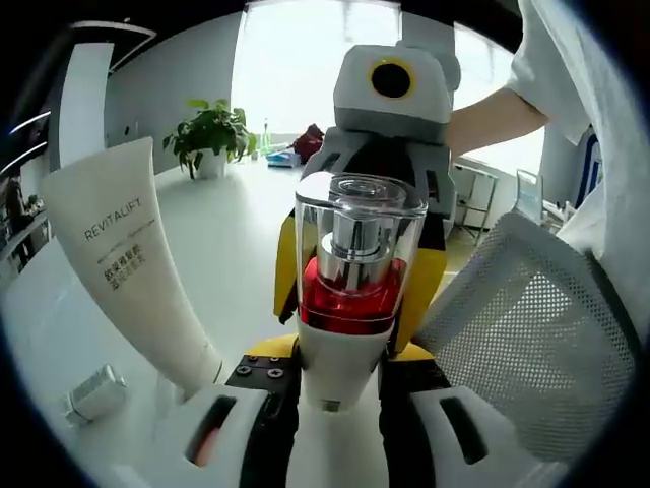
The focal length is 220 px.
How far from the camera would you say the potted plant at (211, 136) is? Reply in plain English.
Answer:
Its depth is about 65.0 cm.
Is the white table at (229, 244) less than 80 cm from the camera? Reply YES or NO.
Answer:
YES
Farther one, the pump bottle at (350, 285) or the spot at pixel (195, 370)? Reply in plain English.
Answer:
The spot at pixel (195, 370), by depth.
